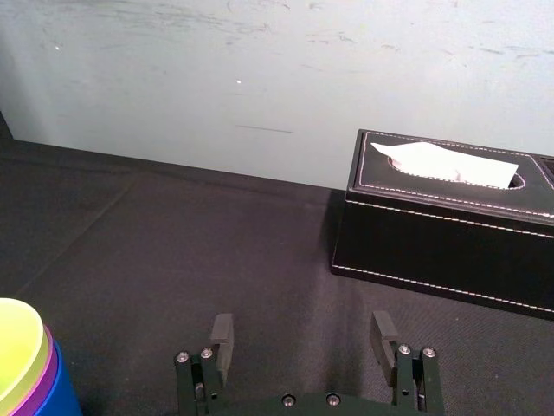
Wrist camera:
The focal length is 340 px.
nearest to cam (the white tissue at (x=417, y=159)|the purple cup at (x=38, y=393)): purple cup
